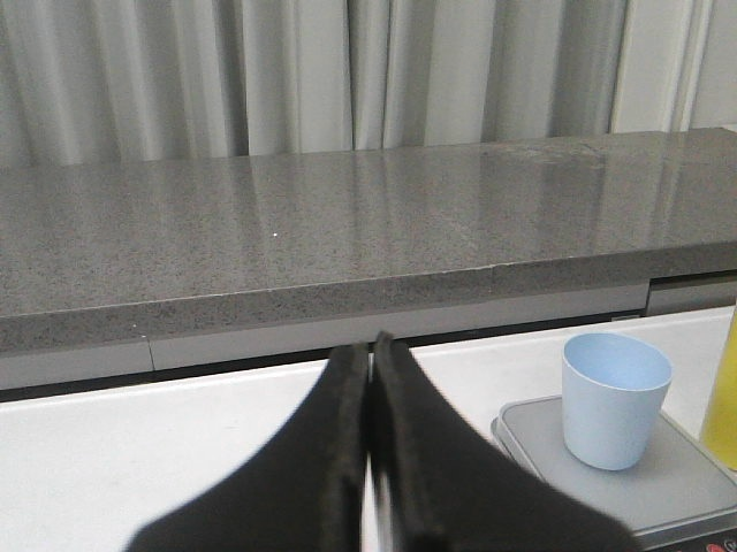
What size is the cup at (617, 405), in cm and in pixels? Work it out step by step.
Actual size ≈ 10.0 cm
Opposite edges: (617, 335), (617, 469)
Size in the image = 469 - 335 = 134 px
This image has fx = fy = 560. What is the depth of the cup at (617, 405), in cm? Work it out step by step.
Distance = focal length * actual size / size in the image = 560 * 10.0 / 134 = 41.8 cm
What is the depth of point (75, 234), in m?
0.75
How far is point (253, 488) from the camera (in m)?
0.07
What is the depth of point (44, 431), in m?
0.54
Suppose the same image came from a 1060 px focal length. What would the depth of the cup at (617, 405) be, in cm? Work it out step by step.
Distance = focal length * actual size / size in the image = 1060 * 10.0 / 134 = 79.1 cm
